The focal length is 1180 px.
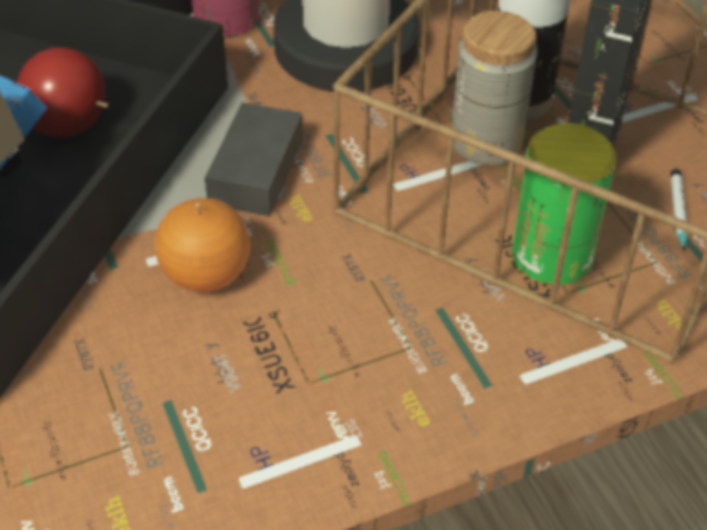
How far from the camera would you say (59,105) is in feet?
3.295

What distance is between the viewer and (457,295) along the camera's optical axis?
943 mm

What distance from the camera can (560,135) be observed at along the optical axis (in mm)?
890

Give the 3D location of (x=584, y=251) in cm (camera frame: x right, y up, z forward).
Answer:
(18.1, 1.1, 92.3)

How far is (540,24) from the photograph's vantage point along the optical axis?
1.007 meters

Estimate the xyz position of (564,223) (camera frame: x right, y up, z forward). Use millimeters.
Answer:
(160, 32, 893)

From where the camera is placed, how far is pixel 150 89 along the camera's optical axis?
1.105m

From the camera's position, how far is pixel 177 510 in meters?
0.812

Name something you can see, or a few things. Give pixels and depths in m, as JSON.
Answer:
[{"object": "block", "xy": [254, 159], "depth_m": 0.999}, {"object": "can", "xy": [555, 199], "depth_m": 0.878}]

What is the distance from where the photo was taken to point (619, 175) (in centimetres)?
103.7

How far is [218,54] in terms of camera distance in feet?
3.496
